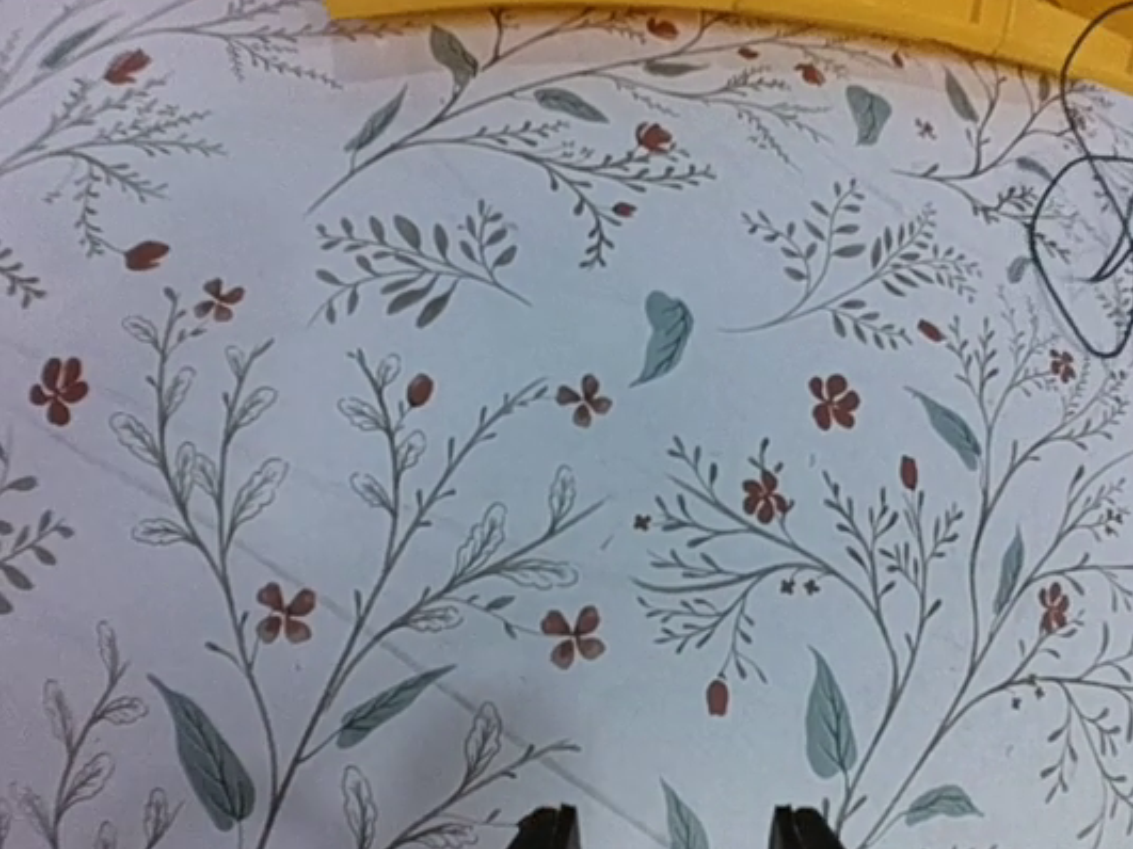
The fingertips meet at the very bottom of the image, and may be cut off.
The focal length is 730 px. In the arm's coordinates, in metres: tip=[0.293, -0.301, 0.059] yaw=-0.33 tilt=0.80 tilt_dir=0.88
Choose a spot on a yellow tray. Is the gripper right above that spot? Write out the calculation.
Yellow tray: pixel (1025, 15)
Spot straight below the gripper: (585, 785)
Gap right in the picture ≈ 0.157 m
Gap up in the picture ≈ 0.265 m
Picture right, in the arm's axes = (cos(yaw), sin(yaw)) = (cos(-0.33), sin(-0.33)) = (0.946, -0.324)
Picture up, in the arm's axes = (-sin(yaw), cos(yaw)) = (0.324, 0.946)
Move = gap right × picture right + gap up × picture up = 0.157 × (0.946, -0.324) + 0.265 × (0.324, 0.946) = (0.234, 0.200) m
New position = tip + move = (0.293, -0.301) + (0.234, 0.200) = (0.527, -0.101) m
Length of the move = √(0.234² + 0.200²) = 0.308 m
Lined up (within 0.02 m)? 0.308 ≥ 0.02, so no
